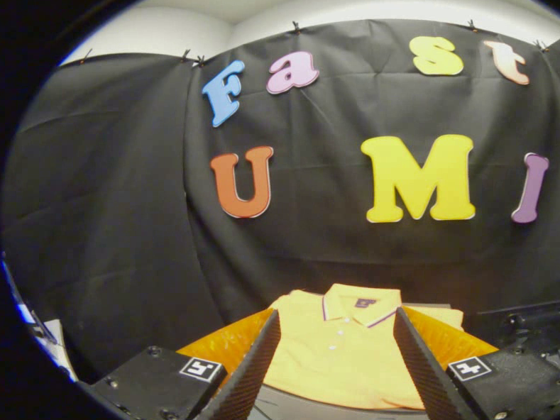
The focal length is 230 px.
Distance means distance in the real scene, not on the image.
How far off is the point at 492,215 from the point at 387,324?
0.572 m

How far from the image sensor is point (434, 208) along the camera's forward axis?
1.926 ft

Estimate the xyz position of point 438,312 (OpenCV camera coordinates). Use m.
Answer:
(0.284, 0.224, 0.309)

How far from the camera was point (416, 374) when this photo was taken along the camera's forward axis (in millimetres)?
66

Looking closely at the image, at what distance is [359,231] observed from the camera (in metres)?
0.729

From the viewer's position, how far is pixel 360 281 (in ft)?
2.542

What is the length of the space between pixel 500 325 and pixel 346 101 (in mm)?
866

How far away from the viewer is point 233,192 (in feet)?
3.101

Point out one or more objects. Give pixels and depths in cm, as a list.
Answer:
- cloth wall (341, 247): 77.8 cm
- folded shirt (338, 354): 26.9 cm

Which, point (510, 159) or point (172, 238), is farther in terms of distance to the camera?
point (172, 238)

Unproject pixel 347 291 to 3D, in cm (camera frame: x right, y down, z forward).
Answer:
(13.9, 20.2, 45.0)

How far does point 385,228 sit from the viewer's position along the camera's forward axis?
2.250ft

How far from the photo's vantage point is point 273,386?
0.713 ft

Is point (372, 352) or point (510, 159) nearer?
point (372, 352)

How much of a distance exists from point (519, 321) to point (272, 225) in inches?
34.43

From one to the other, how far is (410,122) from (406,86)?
5.99 inches

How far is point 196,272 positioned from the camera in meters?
1.003

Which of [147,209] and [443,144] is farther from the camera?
[147,209]
